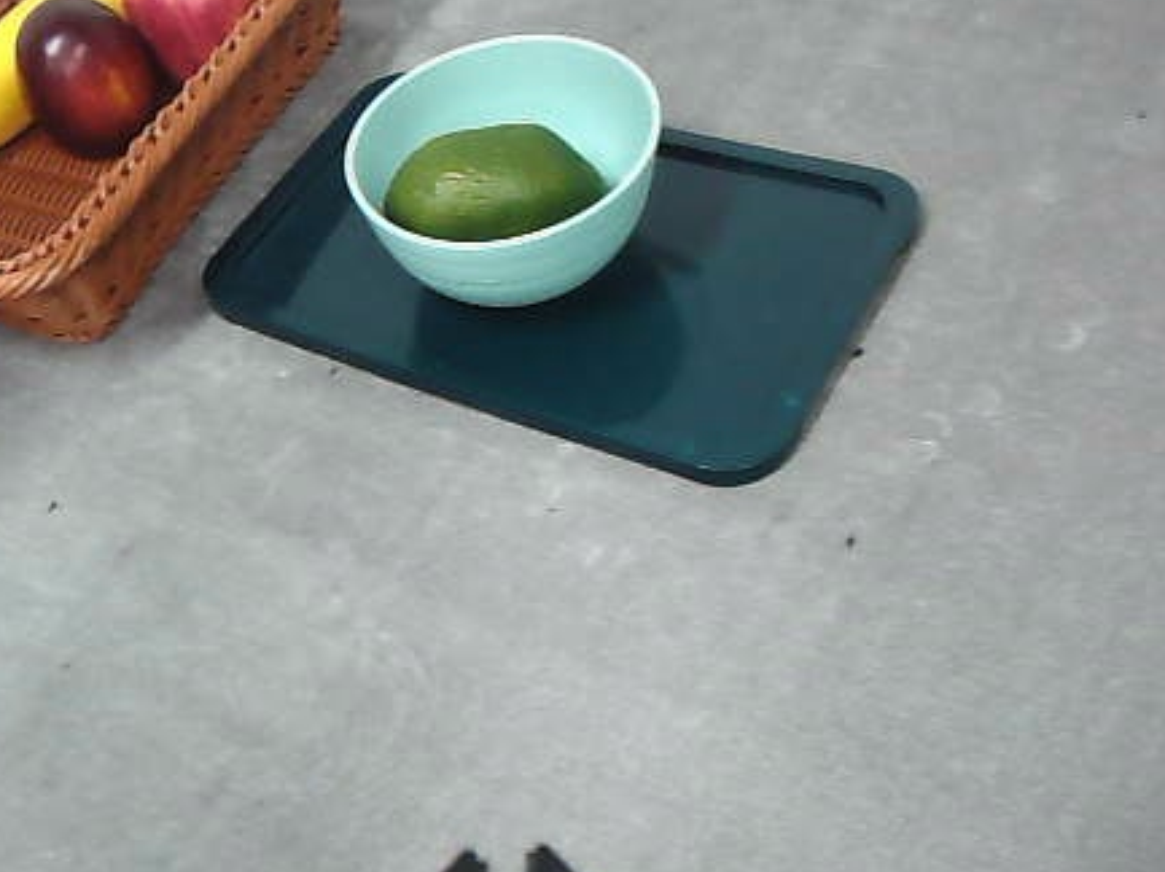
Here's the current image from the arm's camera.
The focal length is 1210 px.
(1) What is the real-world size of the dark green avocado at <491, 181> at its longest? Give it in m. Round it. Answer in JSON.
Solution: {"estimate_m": 0.08}
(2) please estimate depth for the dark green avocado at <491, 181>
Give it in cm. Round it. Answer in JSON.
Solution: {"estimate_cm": 46}
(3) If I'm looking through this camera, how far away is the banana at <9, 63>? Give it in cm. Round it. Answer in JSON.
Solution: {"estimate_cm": 56}
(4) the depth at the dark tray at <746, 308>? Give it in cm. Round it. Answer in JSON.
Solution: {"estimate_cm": 47}
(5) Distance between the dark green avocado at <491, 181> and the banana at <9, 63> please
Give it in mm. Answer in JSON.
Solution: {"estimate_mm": 265}
